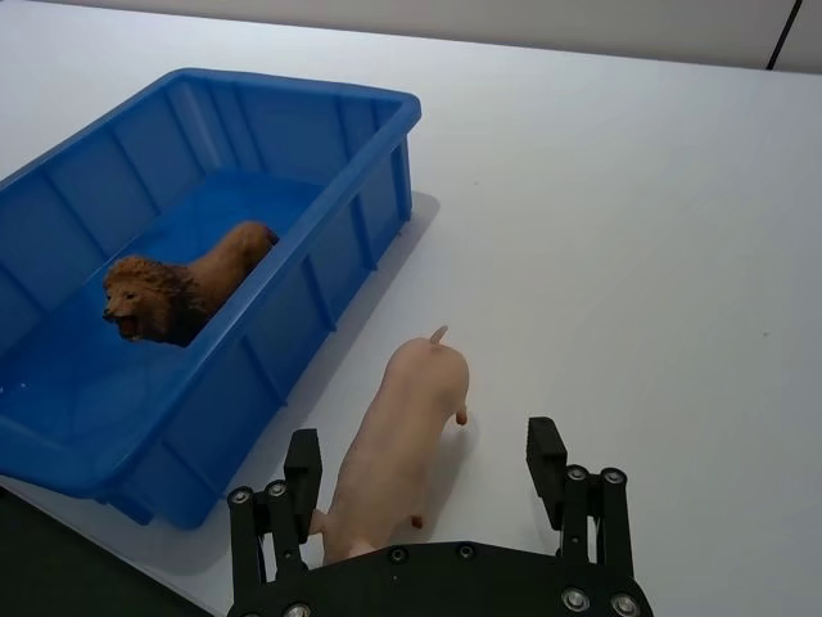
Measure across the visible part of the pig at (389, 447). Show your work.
Real span ~ 3.1 cm
Edge pixels: (358, 432), (433, 468)
Span in the image = sqrt((433 - 358)**2 + (468 - 432)**2) = 83 px
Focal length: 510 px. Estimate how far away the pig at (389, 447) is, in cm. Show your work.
Depth = focal length * real span / span in the image = 510 * 3.1 / 83 = 19.0 cm
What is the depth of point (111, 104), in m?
0.467
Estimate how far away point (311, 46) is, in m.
0.513
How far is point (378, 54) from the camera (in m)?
0.486
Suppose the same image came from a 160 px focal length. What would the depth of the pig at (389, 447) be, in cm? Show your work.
Depth = focal length * real span / span in the image = 160 * 3.1 / 83 = 6.0 cm
